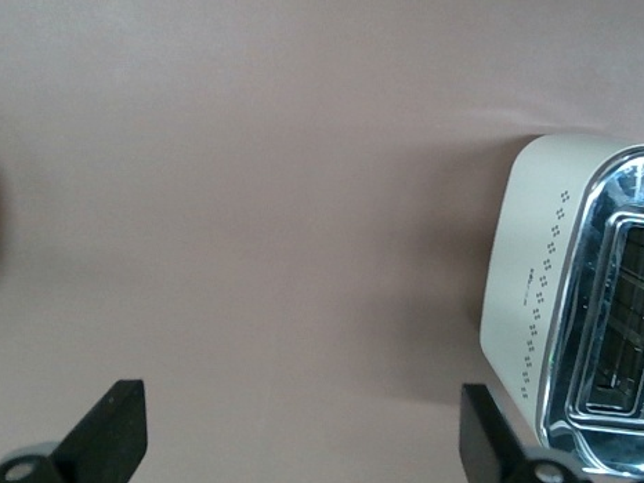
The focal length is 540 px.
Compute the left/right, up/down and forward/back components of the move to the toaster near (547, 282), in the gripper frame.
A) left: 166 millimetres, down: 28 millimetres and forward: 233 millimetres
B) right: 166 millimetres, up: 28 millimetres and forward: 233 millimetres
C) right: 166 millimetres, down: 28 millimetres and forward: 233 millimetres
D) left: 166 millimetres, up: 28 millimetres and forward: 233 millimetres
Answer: C
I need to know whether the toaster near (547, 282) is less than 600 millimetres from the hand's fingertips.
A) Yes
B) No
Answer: A
